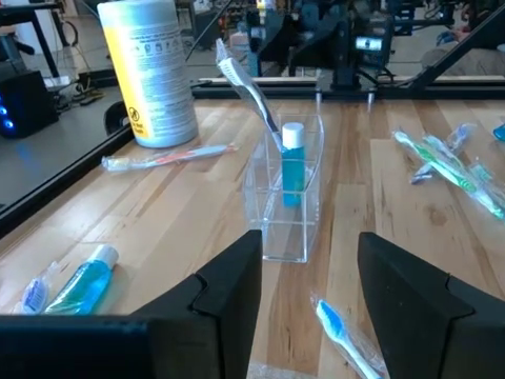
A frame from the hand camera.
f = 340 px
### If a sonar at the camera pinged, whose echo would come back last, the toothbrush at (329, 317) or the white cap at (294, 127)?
The white cap.

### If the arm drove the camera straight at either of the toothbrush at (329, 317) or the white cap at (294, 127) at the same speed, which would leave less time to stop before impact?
The toothbrush.

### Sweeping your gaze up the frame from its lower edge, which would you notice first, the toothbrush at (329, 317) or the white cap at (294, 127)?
The toothbrush.

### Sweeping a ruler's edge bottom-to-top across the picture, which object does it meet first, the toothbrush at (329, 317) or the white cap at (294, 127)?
The toothbrush.

